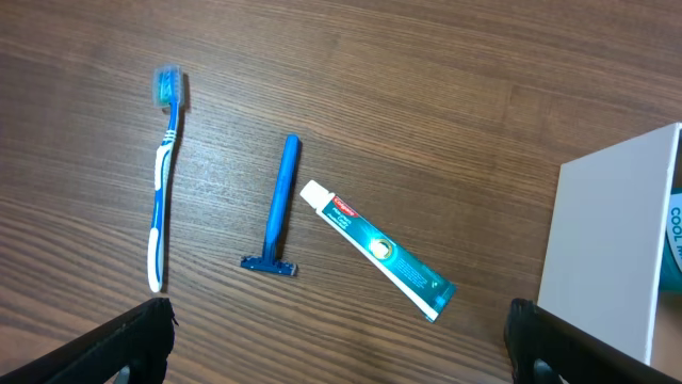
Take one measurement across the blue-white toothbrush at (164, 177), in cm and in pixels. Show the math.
Physical size ~ 18.4 cm
Edges: (161, 287), (168, 65)
Apparent size = sqrt((168 - 161)**2 + (287 - 65)**2) = 222 px
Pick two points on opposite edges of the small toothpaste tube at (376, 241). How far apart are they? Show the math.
Physical size ~ 14.2 cm
Edges: (313, 180), (444, 305)
Apparent size = sqrt((444 - 313)**2 + (305 - 180)**2) = 181 px
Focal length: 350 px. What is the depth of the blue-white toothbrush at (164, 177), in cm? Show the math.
Distance from the camera = focal length * physical size / apparent size = 350 * 18.4 / 222 = 29.0 cm
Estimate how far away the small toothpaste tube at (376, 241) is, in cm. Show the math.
Distance from the camera = focal length * physical size / apparent size = 350 * 14.2 / 181 = 27.5 cm
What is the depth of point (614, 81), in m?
0.314
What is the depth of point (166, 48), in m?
0.308
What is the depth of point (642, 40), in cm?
32.2
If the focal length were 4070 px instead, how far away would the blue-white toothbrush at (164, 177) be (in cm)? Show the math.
Distance from the camera = focal length * physical size / apparent size = 4070 * 18.4 / 222 = 337.3 cm
